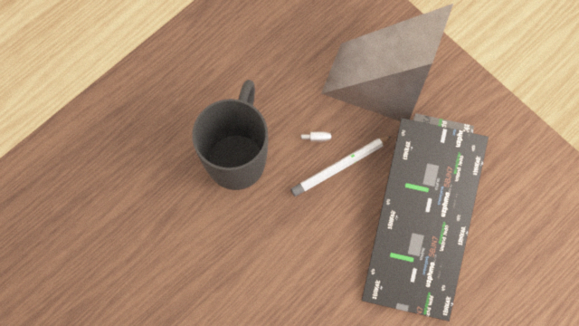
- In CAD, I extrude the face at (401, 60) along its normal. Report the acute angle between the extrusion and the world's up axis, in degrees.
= 57
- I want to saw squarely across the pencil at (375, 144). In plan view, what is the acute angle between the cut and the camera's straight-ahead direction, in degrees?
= 31
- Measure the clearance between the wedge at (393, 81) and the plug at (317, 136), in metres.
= 0.04
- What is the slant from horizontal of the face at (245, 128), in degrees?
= 85
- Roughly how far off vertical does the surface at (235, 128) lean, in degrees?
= 5
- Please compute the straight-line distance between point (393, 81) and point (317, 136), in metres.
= 0.12
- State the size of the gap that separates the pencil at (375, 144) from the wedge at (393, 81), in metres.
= 0.02
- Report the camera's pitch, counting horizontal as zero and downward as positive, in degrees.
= 72
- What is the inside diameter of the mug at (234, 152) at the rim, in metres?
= 0.07
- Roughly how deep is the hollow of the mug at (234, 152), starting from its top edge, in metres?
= 0.09
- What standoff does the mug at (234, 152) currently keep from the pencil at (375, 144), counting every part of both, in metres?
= 0.04
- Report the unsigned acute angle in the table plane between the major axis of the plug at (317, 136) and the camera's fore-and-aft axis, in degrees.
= 89
